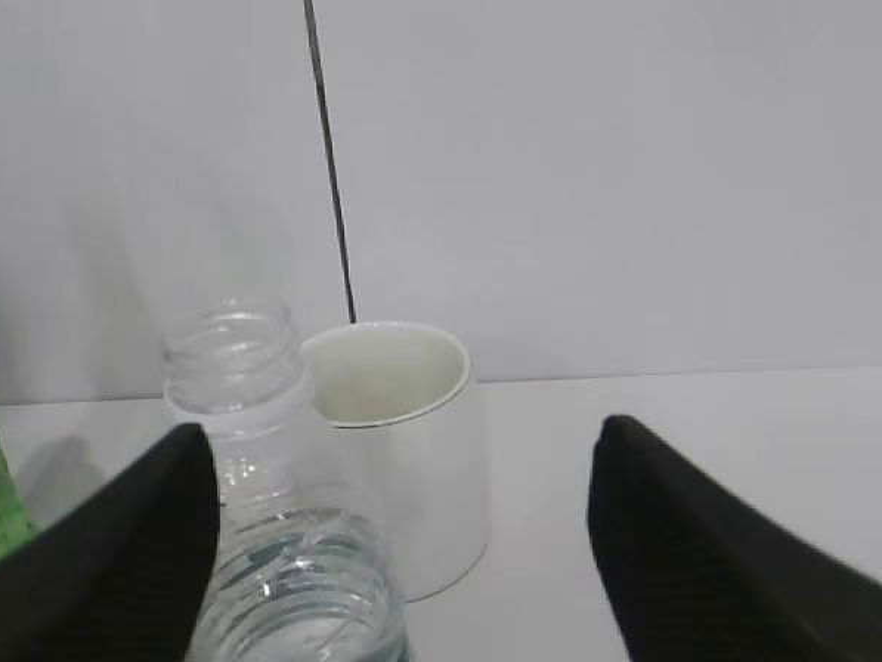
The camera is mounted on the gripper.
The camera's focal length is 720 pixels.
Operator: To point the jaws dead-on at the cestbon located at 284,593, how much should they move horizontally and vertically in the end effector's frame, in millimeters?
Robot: 27 millimeters to the left and 50 millimeters down
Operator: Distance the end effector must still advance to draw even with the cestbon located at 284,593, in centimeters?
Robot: 2.6 centimeters
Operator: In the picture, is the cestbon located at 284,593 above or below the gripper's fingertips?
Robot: below
